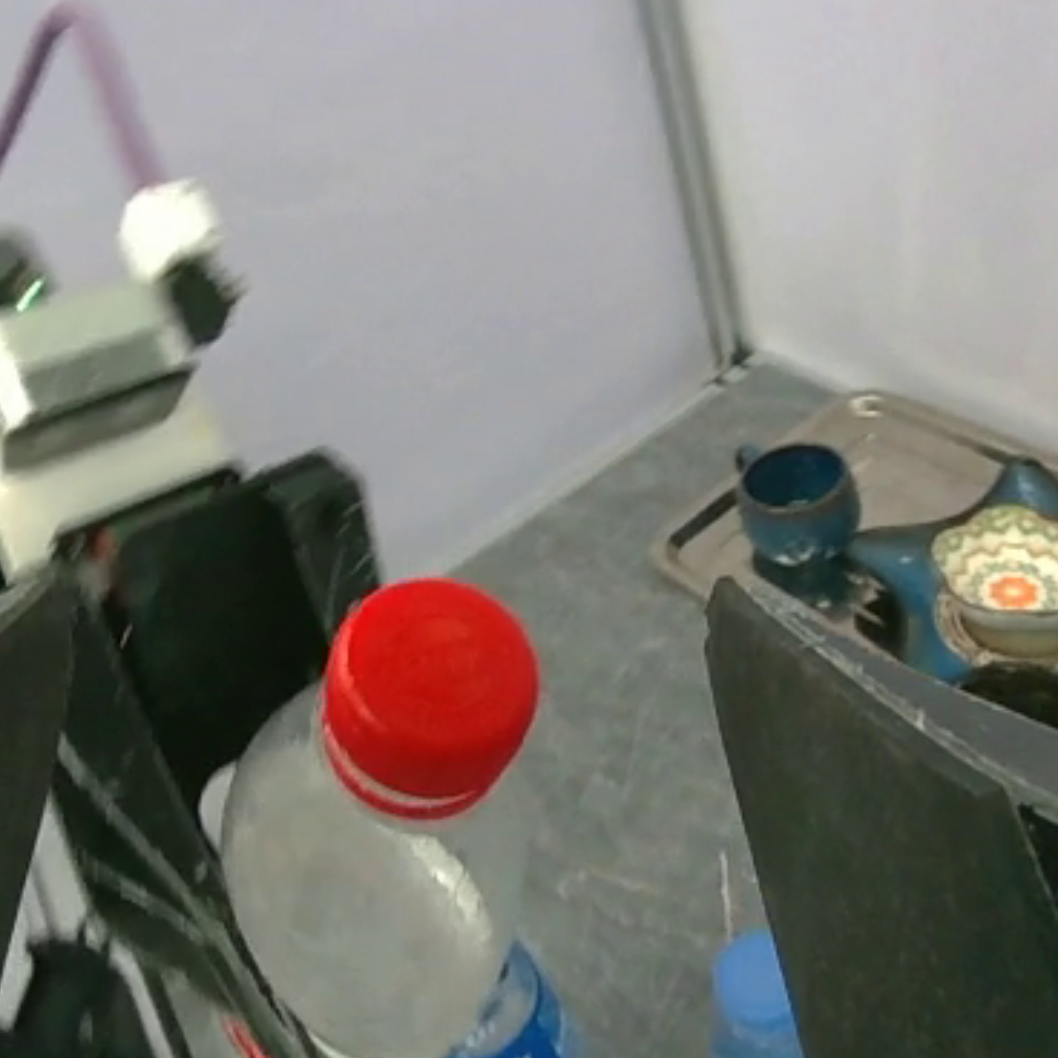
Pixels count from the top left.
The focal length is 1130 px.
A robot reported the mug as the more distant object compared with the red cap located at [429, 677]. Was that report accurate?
yes
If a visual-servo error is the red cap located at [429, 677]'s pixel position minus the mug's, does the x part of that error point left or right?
left
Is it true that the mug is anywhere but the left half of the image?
yes
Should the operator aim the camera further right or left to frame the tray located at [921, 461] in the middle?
right
